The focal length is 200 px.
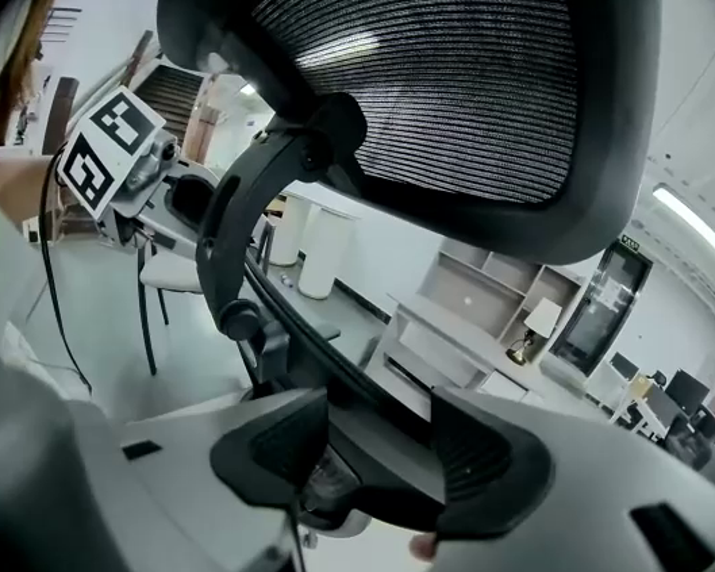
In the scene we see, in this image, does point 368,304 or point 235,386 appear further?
point 368,304

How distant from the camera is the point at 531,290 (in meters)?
0.931

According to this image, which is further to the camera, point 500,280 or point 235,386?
point 500,280

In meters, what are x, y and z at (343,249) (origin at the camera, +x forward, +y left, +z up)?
(1.686, 0.113, 0.303)

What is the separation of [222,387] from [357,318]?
1132mm

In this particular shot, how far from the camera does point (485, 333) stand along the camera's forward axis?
1.153 metres

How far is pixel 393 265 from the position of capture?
1.650 metres

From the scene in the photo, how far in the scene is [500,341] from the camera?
42.20 inches

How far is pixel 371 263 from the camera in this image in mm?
1783

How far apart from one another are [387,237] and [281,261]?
1.125m

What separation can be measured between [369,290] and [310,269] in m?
0.550

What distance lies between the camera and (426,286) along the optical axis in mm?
1390

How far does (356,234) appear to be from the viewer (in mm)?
1853

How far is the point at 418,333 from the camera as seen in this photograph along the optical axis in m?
1.411

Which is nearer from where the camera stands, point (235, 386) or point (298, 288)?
point (235, 386)

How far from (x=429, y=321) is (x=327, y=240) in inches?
38.44

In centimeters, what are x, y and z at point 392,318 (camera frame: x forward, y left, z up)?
(122.3, -21.4, -19.9)

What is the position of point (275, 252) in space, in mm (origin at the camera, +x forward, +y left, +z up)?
(2012, 839, 343)

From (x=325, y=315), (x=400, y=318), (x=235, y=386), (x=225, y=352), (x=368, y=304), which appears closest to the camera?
(x=235, y=386)

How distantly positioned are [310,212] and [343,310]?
3.703 ft

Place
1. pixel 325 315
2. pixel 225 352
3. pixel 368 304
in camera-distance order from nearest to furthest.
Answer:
pixel 225 352
pixel 325 315
pixel 368 304

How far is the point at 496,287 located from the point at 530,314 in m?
0.289

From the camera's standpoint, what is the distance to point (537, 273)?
92.5 centimetres
